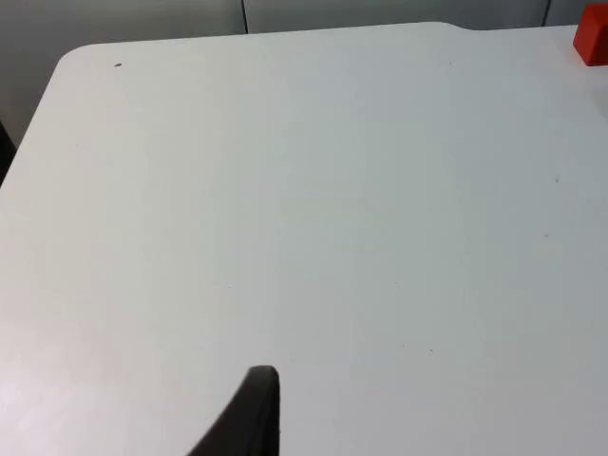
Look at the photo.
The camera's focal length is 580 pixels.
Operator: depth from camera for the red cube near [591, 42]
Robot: approximately 665mm
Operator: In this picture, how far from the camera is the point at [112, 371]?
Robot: approximately 454mm
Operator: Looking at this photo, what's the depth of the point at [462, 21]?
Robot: approximately 809mm
